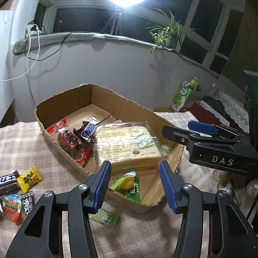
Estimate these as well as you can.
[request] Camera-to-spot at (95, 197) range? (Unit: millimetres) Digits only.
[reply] 70
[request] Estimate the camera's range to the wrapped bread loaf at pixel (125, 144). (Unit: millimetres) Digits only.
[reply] 197
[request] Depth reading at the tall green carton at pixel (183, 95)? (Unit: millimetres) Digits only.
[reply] 806
